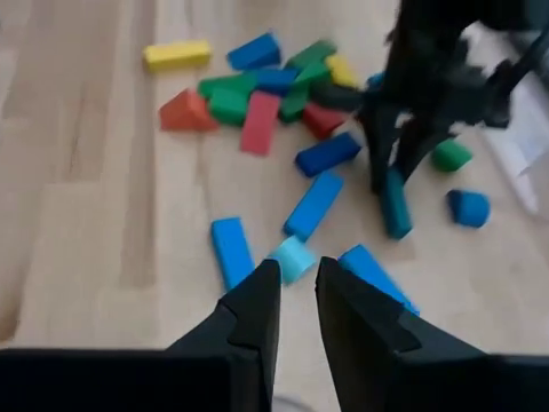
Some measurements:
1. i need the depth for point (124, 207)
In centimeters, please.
approximately 31.8 centimetres
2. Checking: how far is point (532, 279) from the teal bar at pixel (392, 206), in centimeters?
approximately 15.5 centimetres
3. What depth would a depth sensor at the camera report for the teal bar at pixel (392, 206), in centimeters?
approximately 35.1 centimetres
